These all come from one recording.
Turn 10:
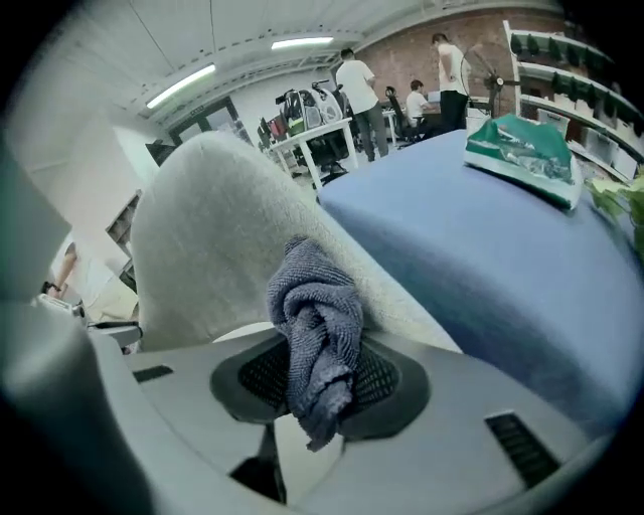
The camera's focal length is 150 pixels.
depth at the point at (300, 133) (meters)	1.18
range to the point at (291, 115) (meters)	1.07
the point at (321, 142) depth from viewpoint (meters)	1.51
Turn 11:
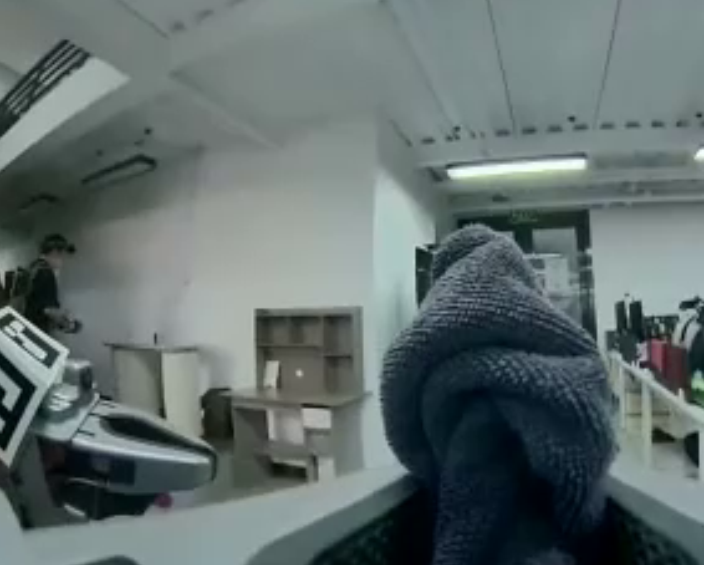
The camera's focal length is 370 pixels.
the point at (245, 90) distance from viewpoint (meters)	2.80
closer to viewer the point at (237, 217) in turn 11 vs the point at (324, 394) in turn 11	point at (324, 394) in turn 11
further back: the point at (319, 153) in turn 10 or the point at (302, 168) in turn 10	point at (302, 168) in turn 10
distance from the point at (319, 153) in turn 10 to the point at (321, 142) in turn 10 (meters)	0.13
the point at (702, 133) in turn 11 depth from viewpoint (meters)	2.21
